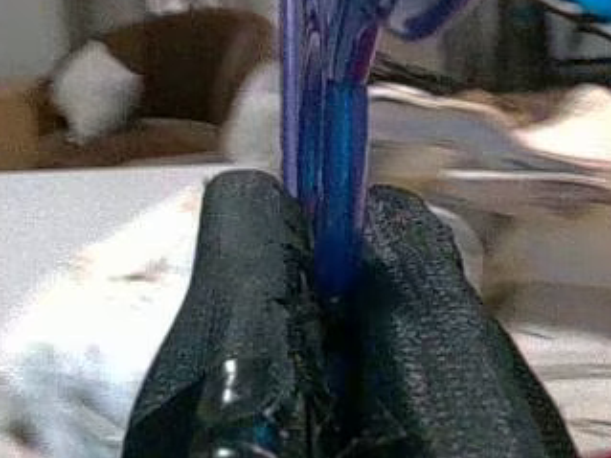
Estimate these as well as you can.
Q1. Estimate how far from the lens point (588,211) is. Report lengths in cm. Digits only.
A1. 33.1

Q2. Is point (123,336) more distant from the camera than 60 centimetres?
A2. no

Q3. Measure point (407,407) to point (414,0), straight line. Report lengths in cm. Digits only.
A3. 3.1

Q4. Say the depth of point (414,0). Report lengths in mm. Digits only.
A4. 60

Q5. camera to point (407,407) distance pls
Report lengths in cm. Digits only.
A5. 6.2

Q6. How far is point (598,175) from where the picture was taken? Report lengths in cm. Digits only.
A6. 31.4

